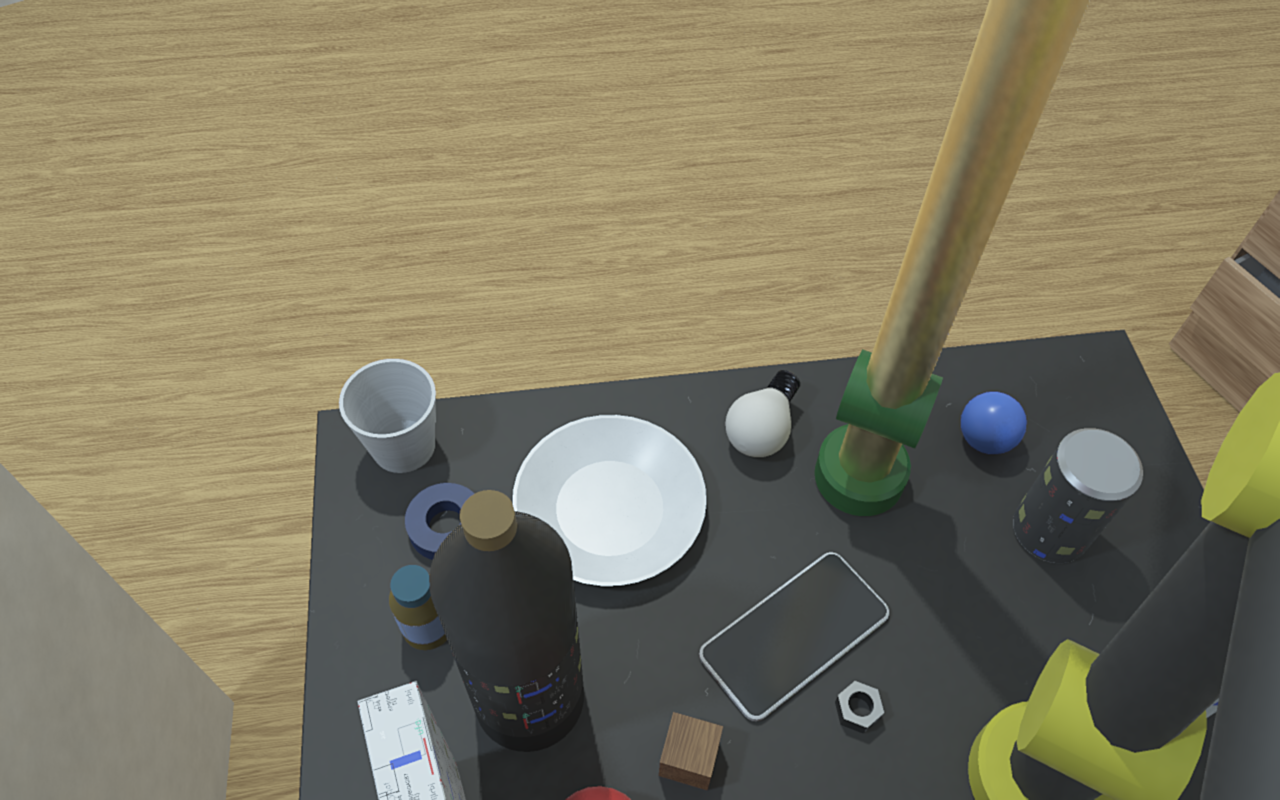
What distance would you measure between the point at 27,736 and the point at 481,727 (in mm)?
505

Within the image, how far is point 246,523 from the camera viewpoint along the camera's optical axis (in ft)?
5.83

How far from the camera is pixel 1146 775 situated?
64.0 centimetres

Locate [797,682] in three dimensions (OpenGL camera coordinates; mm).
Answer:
(126, -226, -832)

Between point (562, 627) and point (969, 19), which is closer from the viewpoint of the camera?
point (562, 627)

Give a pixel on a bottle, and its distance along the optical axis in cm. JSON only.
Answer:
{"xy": [511, 621], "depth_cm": 60.9}

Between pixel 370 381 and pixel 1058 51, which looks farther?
pixel 370 381

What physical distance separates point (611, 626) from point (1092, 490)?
397mm

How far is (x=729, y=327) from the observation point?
6.656 ft

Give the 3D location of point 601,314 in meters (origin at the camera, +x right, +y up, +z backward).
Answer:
(-0.076, 0.168, -2.043)

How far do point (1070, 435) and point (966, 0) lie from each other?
2.12m

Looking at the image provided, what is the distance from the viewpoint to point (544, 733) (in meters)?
0.78

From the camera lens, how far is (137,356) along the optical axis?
197.0 centimetres

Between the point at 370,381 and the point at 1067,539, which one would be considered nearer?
the point at 1067,539

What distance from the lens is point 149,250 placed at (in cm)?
212.0

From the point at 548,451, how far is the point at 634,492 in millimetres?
86

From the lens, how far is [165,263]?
2.10m

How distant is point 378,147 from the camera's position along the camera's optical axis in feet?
7.54

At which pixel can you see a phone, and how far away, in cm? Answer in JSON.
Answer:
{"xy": [793, 635], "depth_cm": 85.4}
